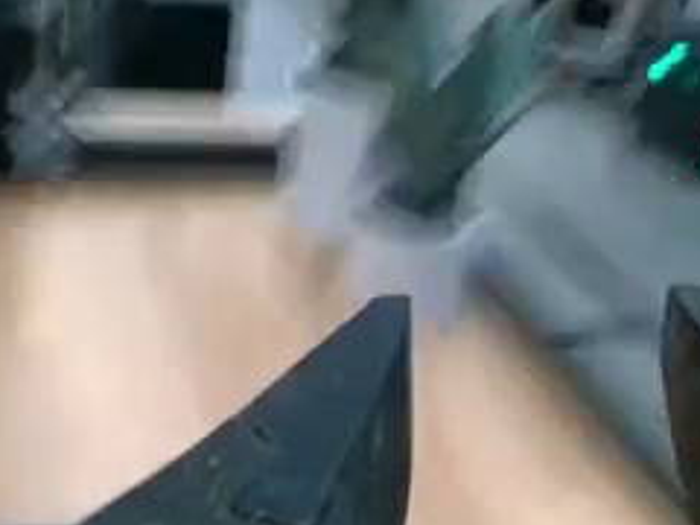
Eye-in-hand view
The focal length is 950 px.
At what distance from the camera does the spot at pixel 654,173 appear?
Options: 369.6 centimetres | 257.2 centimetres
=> 369.6 centimetres
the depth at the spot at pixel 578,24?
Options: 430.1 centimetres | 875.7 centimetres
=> 430.1 centimetres
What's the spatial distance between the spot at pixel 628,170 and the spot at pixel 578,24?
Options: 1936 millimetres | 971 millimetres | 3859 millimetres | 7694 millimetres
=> 971 millimetres
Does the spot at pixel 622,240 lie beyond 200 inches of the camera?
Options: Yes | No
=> No
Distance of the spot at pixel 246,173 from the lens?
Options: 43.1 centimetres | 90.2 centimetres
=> 90.2 centimetres
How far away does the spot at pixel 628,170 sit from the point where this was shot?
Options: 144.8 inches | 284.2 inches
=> 144.8 inches
